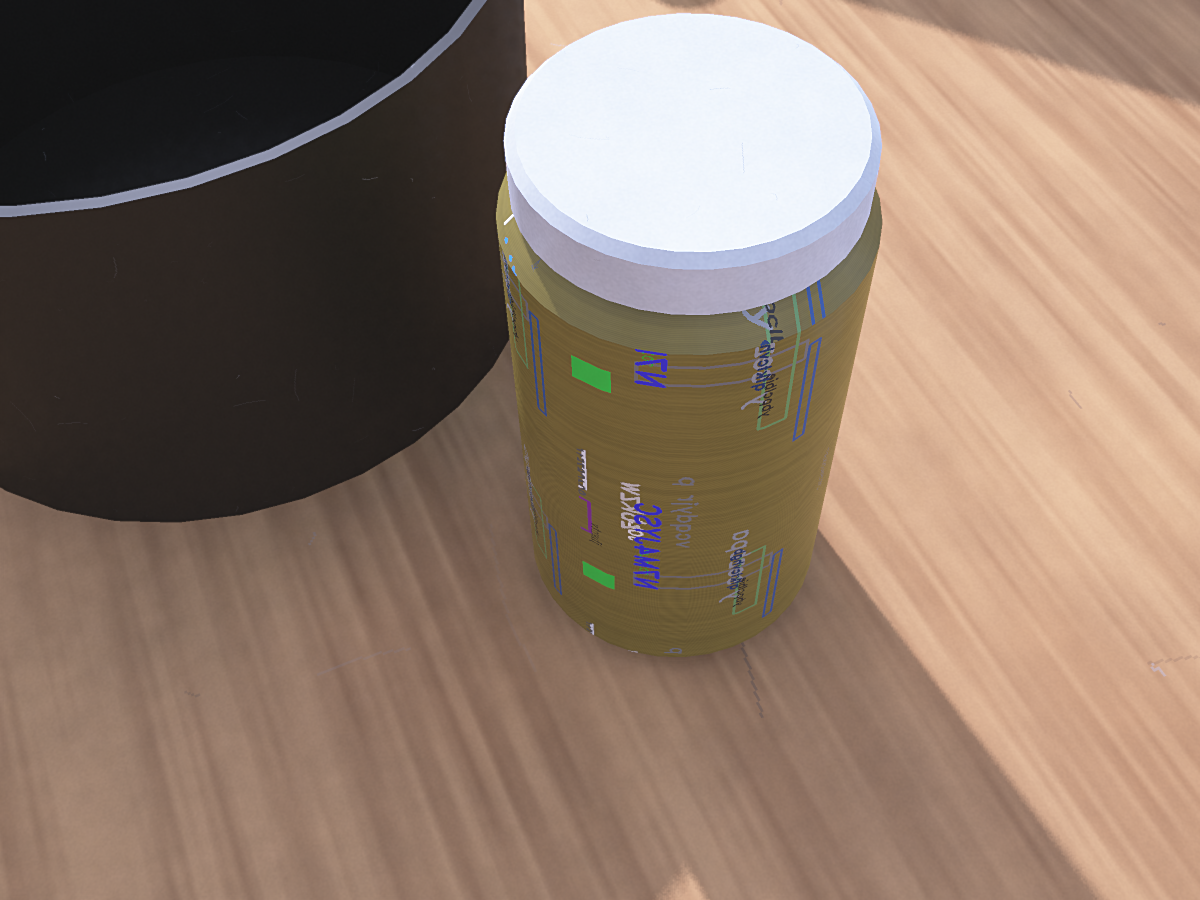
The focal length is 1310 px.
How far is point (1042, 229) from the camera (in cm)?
40.7
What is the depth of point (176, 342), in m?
0.29
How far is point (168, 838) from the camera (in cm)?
29.9
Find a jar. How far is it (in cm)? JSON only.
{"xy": [684, 318], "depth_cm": 22.3}
